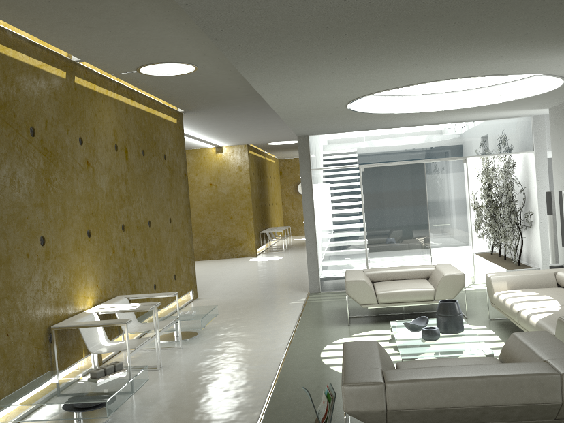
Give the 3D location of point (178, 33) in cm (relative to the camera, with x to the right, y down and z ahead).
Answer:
(-98, -169, 576)

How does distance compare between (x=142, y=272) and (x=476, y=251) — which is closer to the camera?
(x=142, y=272)

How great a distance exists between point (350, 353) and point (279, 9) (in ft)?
7.44

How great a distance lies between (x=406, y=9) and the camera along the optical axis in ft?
11.4

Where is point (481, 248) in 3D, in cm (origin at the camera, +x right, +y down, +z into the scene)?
(483, 91, 1449)

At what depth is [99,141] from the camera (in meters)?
7.06

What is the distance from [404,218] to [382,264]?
34.2 inches

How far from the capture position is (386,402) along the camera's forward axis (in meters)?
3.45

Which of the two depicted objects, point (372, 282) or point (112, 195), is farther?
point (372, 282)

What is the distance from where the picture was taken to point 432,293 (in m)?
7.43

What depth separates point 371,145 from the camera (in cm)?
1019

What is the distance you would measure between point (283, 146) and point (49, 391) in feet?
49.1

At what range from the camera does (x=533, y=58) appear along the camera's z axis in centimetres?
516

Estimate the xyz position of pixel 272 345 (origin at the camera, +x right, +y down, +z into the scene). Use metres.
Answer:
(-0.10, 1.53, 6.88)

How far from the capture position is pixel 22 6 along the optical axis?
471cm

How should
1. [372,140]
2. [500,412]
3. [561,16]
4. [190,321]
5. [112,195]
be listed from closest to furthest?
[500,412]
[561,16]
[112,195]
[190,321]
[372,140]

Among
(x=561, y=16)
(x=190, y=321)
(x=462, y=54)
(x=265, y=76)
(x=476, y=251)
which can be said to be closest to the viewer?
(x=561, y=16)

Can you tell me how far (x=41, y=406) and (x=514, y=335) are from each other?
364cm

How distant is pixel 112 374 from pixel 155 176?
440 cm

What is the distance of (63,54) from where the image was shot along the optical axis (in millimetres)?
6308

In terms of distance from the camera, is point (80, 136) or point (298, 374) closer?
point (298, 374)

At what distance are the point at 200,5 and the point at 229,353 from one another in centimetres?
441

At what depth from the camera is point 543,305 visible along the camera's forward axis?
231 inches
